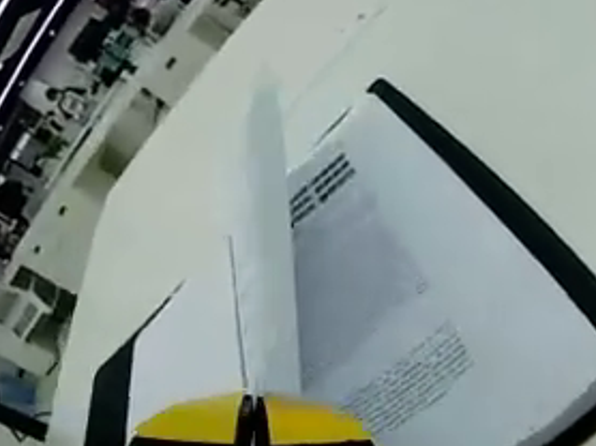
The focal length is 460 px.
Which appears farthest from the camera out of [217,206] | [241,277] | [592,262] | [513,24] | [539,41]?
[217,206]

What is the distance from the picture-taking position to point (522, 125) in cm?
23.3

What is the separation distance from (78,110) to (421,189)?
19.457 feet

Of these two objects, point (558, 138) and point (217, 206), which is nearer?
point (558, 138)

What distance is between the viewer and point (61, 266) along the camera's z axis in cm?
259.1

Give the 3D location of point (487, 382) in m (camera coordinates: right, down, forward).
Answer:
(0.079, 0.065, 0.167)

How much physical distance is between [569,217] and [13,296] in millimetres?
3385

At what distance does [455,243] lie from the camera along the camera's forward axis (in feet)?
0.722

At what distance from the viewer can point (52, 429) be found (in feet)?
1.787

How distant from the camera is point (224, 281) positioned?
0.380 metres

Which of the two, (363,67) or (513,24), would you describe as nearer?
(513,24)

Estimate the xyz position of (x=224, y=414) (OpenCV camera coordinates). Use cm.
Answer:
(-1.6, 4.4, 9.7)

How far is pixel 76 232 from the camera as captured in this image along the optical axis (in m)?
2.495

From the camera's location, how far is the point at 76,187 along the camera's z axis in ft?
8.020

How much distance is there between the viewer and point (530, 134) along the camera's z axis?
226 millimetres

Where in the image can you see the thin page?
(260, 232)

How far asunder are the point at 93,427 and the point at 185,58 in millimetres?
2084

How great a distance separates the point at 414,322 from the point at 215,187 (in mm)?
380
